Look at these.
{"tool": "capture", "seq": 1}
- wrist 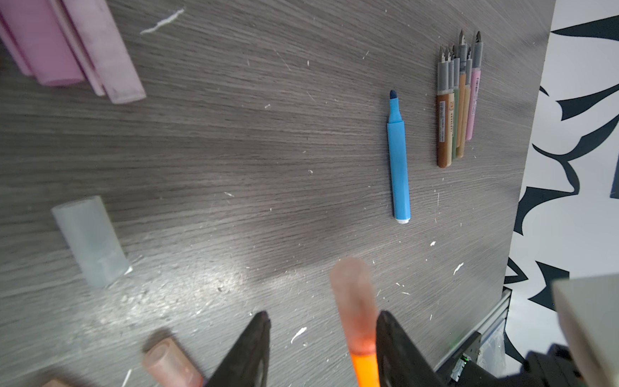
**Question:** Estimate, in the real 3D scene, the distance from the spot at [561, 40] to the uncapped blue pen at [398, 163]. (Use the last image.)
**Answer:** Approximately 60.9 centimeters.

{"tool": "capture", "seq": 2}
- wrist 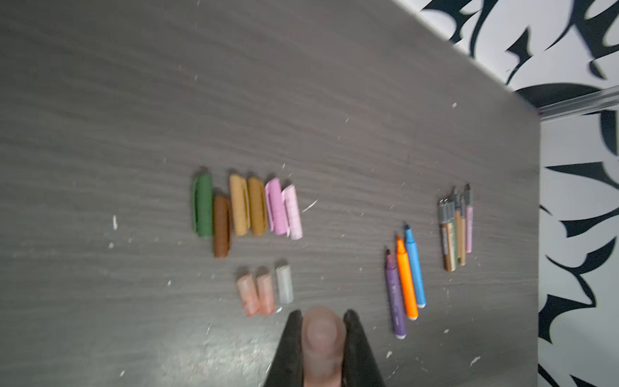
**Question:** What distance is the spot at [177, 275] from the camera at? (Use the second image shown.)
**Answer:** 23.5 centimeters, roughly.

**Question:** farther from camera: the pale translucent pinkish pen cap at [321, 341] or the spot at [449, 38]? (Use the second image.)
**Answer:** The spot at [449, 38], it's more distant.

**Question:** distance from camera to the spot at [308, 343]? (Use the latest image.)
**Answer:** Close to 7.4 centimeters.

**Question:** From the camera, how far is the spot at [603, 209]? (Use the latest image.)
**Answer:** 54.3 centimeters, roughly.

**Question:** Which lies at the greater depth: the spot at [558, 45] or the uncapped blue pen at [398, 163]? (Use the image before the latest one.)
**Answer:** That would be the spot at [558, 45].

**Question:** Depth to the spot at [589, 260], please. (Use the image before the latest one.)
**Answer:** The camera is 48.0 centimeters from the spot at [589, 260].

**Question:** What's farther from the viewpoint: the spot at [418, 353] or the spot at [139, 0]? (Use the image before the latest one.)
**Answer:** Probably the spot at [139, 0].

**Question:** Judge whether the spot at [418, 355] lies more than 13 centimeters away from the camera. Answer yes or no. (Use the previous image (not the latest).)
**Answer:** no

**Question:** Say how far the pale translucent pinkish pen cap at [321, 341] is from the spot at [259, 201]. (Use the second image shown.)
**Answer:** Looks like 19.7 centimeters.

